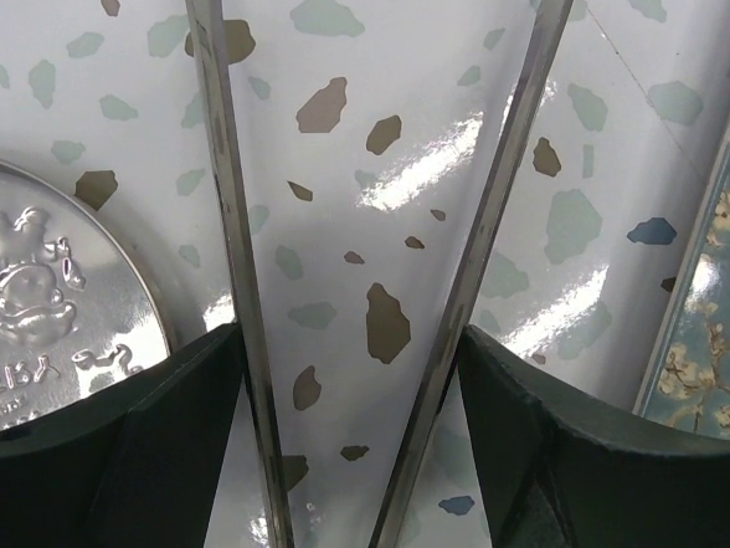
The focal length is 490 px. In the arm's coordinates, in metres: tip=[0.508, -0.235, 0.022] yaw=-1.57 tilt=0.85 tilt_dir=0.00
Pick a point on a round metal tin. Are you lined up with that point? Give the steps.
Round metal tin: at (65, 321)
Where the gripper would land if it went straight down: (349, 331)
Offset right in the image ≈ -0.088 m
Offset up in the image ≈ 0.003 m
Image right, in the arm's axes = (cos(yaw), sin(yaw)) = (cos(-1.57), sin(-1.57)) = (0.001, -1.000)
Image up, in the arm's axes = (-sin(yaw), cos(yaw)) = (1.000, 0.001)
Move = offset right × image right + offset up × image up = -0.088 × (0.001, -1.000) + 0.003 × (1.000, 0.001) = (0.003, 0.088) m
Target = tip + move = (0.508, -0.235) + (0.003, 0.088) = (0.511, -0.147) m
Distance to move = √(0.003² + 0.088²) = 0.088 m
Lined up (within 0.02 m)? 0.088 ≥ 0.02, so no
